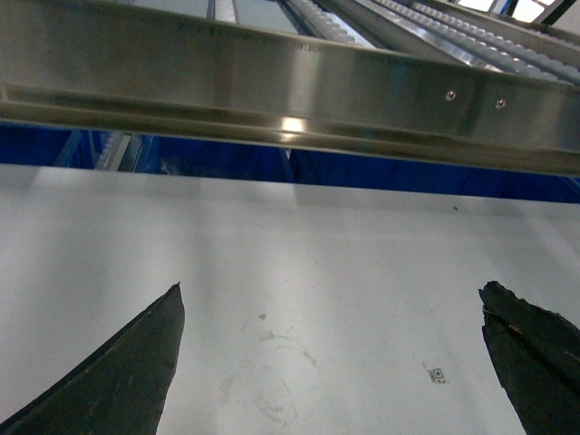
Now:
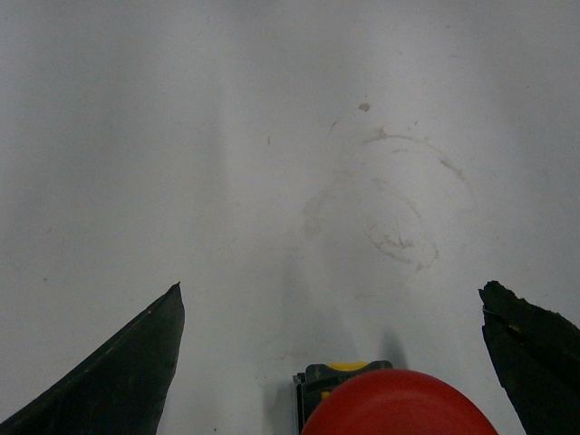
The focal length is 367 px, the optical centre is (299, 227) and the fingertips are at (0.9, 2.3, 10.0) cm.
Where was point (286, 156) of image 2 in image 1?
[213, 349]
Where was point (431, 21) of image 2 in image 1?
[307, 258]
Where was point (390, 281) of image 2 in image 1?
[267, 433]
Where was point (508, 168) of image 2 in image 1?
[341, 357]
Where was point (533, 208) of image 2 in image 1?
[353, 384]
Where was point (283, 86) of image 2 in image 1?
[215, 301]
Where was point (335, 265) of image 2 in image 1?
[236, 424]
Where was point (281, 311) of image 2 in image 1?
out of view
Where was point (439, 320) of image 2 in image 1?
out of view
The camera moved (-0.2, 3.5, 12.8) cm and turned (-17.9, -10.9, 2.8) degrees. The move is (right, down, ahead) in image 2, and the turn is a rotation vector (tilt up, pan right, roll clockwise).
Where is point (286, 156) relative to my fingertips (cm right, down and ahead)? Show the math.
Match in image 1: (213, 349)
Lens distortion: small
Without the rotation = (213, 349) rotated by (17.9, 10.9, -2.8) degrees = (290, 231)
Disparity in y = 231 - 156 = 75 px
Pixels from centre = 231 - 227 = 4 px
Depth = (focal length * move down - pixels from centre * move ahead) / disparity = (367 * 3.5 - 4 * 12.8) / 75 = (1284.5 - 51.2) / 75 = 1233.3 / 75 = 16.4 cm
Right of the camera = (x - centre x) * depth / focal length = (286 - 299) * 16.4 / 367 = -0.6 cm
Down from the camera = (y - centre y) * depth / focal length = (156 - 227) * 16.4 / 367 = -3.2 cm
Offset = (right, down, depth) - fingertips = (-0.6, -3.2, 16.4) - (0.9, 2.3, 10.0) = (-1.5, -5.5, 6.4) cm
Between the fingers? no
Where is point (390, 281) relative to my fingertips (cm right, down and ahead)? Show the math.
Match in image 1: (267, 433)
Lens distortion: small
Without the rotation = (267, 433) rotated by (17.9, 10.9, -2.8) degrees = (344, 301)
Disparity in x = 344 - 390 = -46 px
Pixels from centre = 344 - 299 = 45 px
Depth = (focal length * move right - pixels from centre * move ahead) / disparity = (367 * (-0.2) - 45 * 12.8) / (-46) = (-73.4 - 576) / (-46) = -649.4 / (-46) = 14.1 cm
Right of the camera = (x - centre x) * depth / focal length = (390 - 299) * 14.1 / 367 = 3.5 cm
Down from the camera = (y - centre y) * depth / focal length = (281 - 227) * 14.1 / 367 = 2.1 cm
Offset = (right, down, depth) - fingertips = (3.5, 2.1, 14.1) - (0.9, 2.3, 10.0) = (2.6, -0.2, 4.1) cm
Between the fingers? no
